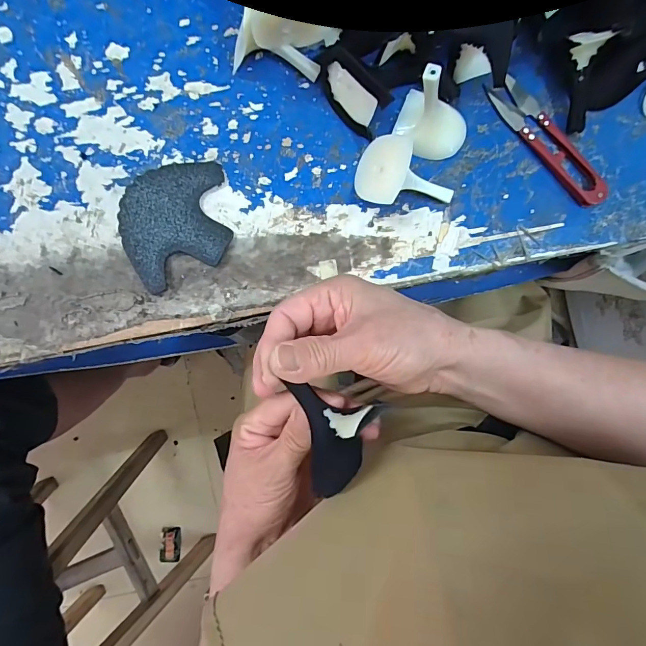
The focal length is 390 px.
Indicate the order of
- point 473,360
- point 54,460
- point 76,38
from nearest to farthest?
point 473,360
point 76,38
point 54,460

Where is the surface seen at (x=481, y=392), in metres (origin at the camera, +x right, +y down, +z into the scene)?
(0.096, 0.042, 0.236)

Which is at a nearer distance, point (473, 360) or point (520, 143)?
point (473, 360)

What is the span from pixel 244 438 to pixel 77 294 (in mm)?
163

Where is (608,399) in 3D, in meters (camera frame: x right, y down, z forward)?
(0.172, 0.046, 0.234)

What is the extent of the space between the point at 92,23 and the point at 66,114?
0.221 ft

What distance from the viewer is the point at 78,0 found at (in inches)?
10.87

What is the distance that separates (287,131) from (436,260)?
145 millimetres

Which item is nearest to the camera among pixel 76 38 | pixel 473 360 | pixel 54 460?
pixel 473 360

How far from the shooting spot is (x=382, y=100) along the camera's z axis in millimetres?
250

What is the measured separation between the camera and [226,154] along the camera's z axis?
0.283 meters

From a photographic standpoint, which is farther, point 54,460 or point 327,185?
point 54,460

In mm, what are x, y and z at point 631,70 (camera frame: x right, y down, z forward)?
(218, -178, 273)

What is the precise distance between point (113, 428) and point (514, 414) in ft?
3.386

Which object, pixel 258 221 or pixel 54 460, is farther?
pixel 54 460

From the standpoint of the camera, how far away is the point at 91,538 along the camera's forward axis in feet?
2.858

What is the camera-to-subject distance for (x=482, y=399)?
241mm

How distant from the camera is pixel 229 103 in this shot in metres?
0.282

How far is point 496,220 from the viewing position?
0.949 feet

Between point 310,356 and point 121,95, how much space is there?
0.792 ft

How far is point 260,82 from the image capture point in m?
0.281

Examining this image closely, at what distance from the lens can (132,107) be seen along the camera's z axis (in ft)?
0.917

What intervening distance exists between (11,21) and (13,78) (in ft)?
0.130
